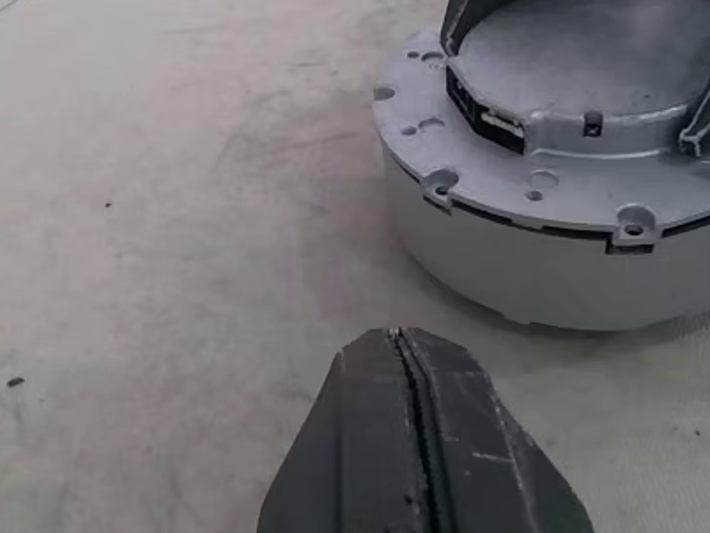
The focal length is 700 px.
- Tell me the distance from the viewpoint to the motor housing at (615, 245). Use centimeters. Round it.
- About 11 centimeters.
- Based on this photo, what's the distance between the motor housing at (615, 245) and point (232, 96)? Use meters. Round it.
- About 0.13 meters.
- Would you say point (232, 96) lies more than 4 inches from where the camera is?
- Yes.
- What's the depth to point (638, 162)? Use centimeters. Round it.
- About 12 centimeters.
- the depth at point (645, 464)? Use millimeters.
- About 115 millimeters.
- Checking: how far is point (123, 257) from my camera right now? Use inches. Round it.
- About 6 inches.
